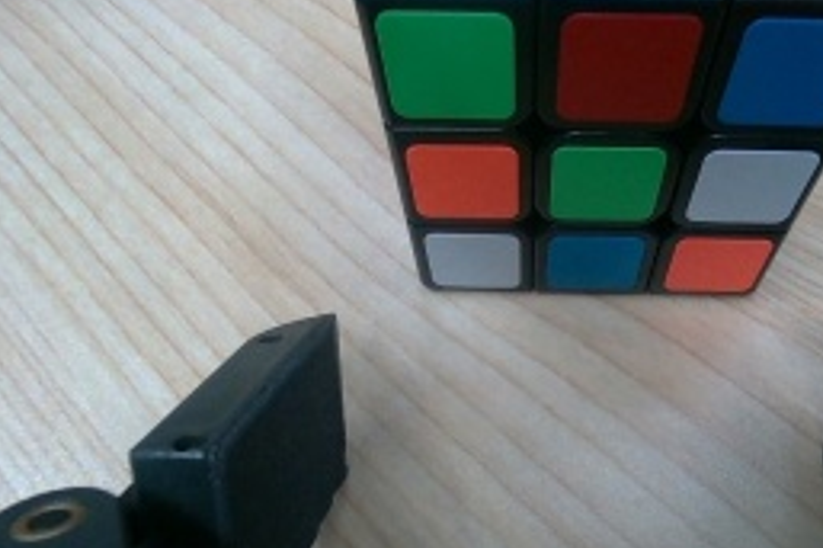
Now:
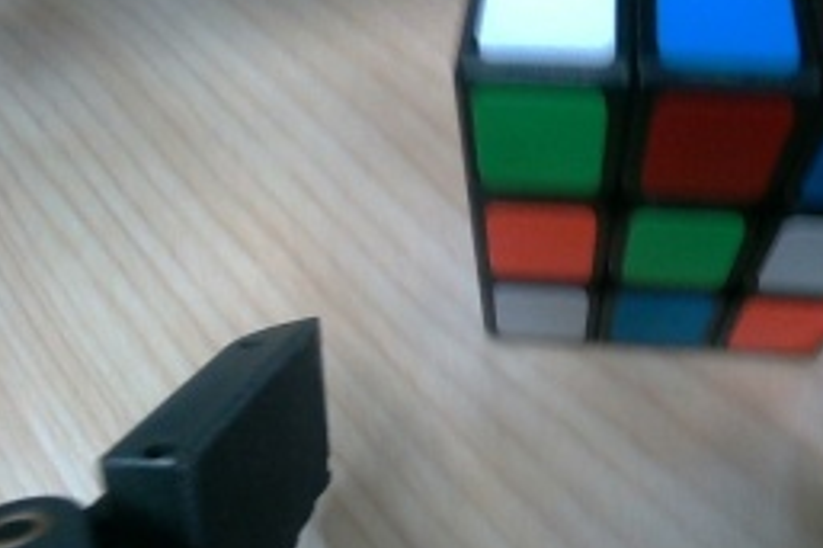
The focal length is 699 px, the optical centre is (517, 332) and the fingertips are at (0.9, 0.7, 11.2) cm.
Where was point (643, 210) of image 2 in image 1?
[563, 141]
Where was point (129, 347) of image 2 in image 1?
[55, 314]
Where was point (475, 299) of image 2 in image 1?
[408, 249]
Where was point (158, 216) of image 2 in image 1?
[81, 180]
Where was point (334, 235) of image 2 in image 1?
[265, 193]
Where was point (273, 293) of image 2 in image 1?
[204, 252]
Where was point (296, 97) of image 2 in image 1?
[221, 55]
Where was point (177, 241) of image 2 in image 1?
[101, 205]
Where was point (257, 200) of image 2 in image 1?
[185, 161]
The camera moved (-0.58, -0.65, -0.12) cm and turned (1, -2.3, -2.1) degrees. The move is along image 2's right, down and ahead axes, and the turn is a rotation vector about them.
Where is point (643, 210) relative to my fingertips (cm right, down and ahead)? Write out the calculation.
In image 1: (563, 141)
Lens distortion: small
With the camera's turn undone = (563, 141) rotated by (-1, 2.3, 2.1) degrees = (598, 156)
Parallax in y = 156 - 210 = -54 px
Pixels from centre = 156 - 332 = -176 px
Depth = (focal length * move down - pixels from centre * move ahead) / parallax = (699 * (-0.65) - (-176) * (-0.12)) / (-54) = (-454.35 - 21.12) / (-54) = -475.47 / (-54) = 8.8 cm
Right of the camera = (x - centre x) * depth / focal length = (643 - 517) * 8.8 / 699 = 1.6 cm
Down from the camera = (y - centre y) * depth / focal length = (210 - 332) * 8.8 / 699 = -1.5 cm
From the fingertips = (right, down, depth) - fingertips = (1.6, -1.5, 8.8) - (0.9, 0.7, 11.2) = (0.7, -2.2, -2.4) cm
If I closed now, would that point be between the fingertips? no
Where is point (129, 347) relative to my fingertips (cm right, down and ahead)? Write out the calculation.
In image 1: (55, 314)
Lens distortion: small
With the camera's turn undone = (55, 314) rotated by (-1, 2.3, 2.1) degrees = (95, 311)
Parallax in y = 311 - 347 = -36 px
Pixels from centre = 311 - 332 = -21 px
Depth = (focal length * move down - pixels from centre * move ahead) / parallax = (699 * (-0.65) - (-21) * (-0.12)) / (-36) = (-454.35 - 2.52) / (-36) = -456.87 / (-36) = 12.7 cm
Right of the camera = (x - centre x) * depth / focal length = (129 - 517) * 12.7 / 699 = -7.0 cm
Down from the camera = (y - centre y) * depth / focal length = (347 - 332) * 12.7 / 699 = 0.3 cm
From the fingertips = (right, down, depth) - fingertips = (-7.0, 0.3, 12.7) - (0.9, 0.7, 11.2) = (-7.9, -0.4, 1.5) cm
If I closed now, would that point be between the fingertips? no
